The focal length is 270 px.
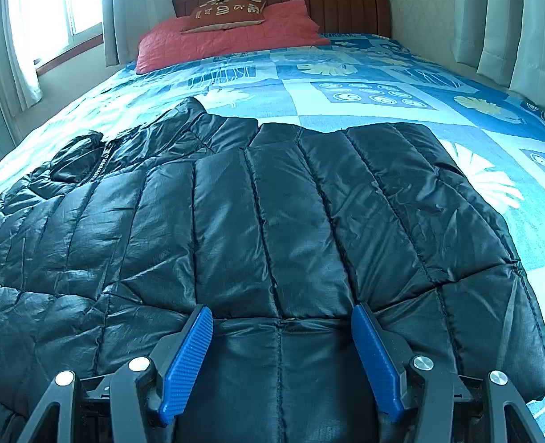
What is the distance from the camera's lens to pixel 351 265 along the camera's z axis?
12.5 centimetres

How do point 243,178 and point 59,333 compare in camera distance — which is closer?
point 59,333

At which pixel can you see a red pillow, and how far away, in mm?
(229,39), 888 mm

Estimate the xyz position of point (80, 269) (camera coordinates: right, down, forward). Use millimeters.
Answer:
(-122, 28, 140)

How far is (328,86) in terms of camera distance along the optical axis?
1.280ft

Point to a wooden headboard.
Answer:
(345,4)

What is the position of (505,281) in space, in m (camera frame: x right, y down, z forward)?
(0.118, 0.028, 0.099)

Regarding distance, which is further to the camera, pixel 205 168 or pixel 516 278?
pixel 205 168

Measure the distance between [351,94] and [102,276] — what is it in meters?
0.37

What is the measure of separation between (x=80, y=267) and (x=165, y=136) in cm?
14.8

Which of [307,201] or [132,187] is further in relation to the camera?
[132,187]

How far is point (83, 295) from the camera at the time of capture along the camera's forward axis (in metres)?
0.13

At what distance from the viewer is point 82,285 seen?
0.431 ft

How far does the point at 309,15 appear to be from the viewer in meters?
1.09

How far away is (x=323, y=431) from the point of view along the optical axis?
0.260 ft

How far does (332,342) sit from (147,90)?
27.11 inches

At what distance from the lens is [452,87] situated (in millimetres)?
441

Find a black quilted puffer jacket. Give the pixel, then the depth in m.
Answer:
[265, 222], 0.147 m

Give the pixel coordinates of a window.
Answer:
(56, 4)

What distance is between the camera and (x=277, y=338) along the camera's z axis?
109 millimetres

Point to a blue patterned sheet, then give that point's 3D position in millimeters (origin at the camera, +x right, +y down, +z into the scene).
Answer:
[372,93], at (148, -196, 362)

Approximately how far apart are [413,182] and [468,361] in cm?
10.9
